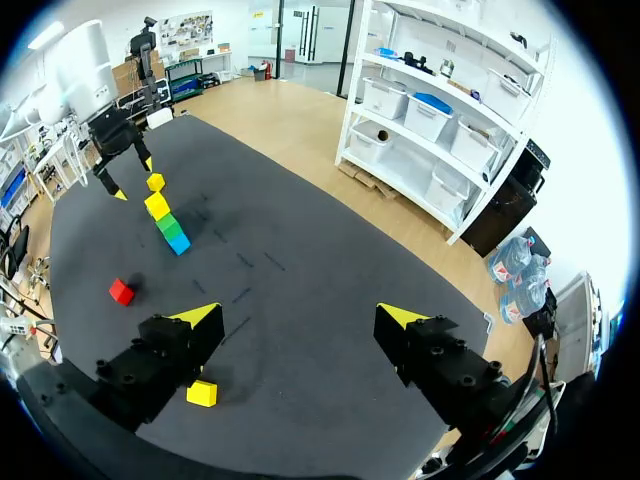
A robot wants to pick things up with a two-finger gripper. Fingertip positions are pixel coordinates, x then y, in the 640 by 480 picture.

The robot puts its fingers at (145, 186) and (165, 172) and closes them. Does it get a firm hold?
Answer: No

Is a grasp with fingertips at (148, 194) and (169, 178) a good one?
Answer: Yes

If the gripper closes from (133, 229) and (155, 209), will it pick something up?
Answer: No

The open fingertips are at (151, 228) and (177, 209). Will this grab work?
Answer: Yes

